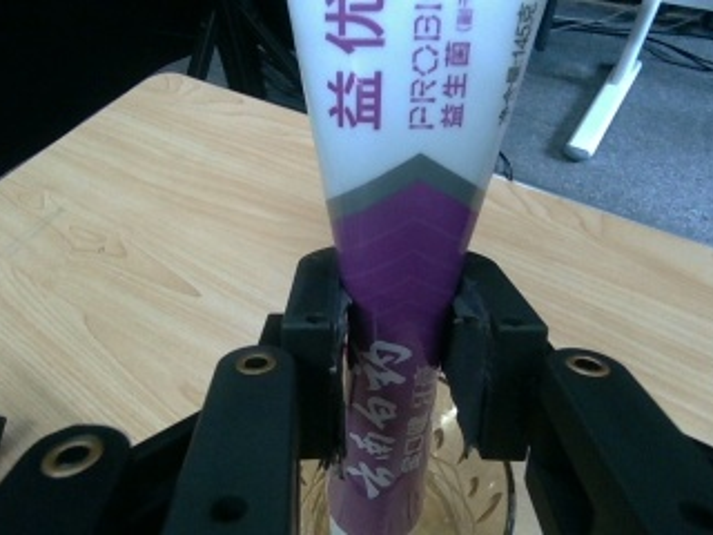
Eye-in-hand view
Input: Order the purple-and-white tube @ (408,168) and pixel (232,112) by distance to the camera: which is closest?
A) the purple-and-white tube @ (408,168) B) pixel (232,112)
Output: A) the purple-and-white tube @ (408,168)
Input: For this photo, is pixel (99,315) or pixel (542,161) closer to the camera?
A) pixel (99,315) B) pixel (542,161)
Output: A) pixel (99,315)
Input: how far is it pixel (99,315) to the purple-and-white tube @ (408,168)
A) 302 mm B) 513 mm C) 178 mm
Output: A) 302 mm
Input: is pixel (50,32) further away than 600 mm from cam
A) Yes B) No
Output: A) Yes
Input: Where along the depth axis is pixel (453,221), counting from the camera?
A) 74 mm B) 39 mm
Output: A) 74 mm
